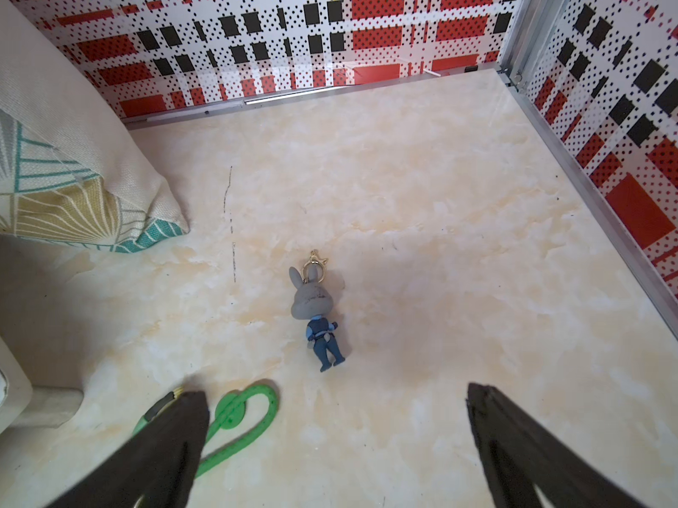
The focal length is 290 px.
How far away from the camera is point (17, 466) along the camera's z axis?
0.214m

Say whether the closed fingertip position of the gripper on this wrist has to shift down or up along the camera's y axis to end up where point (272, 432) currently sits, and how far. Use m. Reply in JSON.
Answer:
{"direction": "down", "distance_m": 0.074}

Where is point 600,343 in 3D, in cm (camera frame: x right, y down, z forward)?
(20.3, 6.5, 22.4)

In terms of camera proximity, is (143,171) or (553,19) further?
(553,19)

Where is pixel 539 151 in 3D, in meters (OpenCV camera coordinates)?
(0.225, -0.108, 0.321)

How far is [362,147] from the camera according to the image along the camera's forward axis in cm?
34.7

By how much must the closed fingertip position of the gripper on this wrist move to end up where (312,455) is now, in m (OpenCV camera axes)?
(-0.018, 0.084, 0.108)

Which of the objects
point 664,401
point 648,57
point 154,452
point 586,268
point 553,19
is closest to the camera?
point 154,452

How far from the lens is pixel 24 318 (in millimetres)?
272

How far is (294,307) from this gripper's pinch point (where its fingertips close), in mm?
139

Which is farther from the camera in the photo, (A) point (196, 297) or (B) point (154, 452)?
(A) point (196, 297)

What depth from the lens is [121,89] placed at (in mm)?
420

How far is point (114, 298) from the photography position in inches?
10.82

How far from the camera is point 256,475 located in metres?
0.201

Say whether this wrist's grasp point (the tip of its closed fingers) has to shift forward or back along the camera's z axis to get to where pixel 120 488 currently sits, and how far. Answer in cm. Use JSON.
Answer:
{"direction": "back", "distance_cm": 3.5}

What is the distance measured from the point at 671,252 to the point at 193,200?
502mm

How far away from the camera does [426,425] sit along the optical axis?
0.208 meters

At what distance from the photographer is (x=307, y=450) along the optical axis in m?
0.206

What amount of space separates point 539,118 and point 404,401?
0.422 metres

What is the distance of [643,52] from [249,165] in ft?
1.390

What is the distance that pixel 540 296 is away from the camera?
0.803 feet

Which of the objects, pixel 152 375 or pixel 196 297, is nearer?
pixel 152 375

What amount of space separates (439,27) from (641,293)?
1.234 ft

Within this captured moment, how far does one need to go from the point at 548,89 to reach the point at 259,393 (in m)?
0.516

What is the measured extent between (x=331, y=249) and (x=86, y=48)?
0.420m

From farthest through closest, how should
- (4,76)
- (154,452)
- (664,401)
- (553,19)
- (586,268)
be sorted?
(553,19), (586,268), (664,401), (4,76), (154,452)

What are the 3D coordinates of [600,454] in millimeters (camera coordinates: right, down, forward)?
(173, 124, 192)
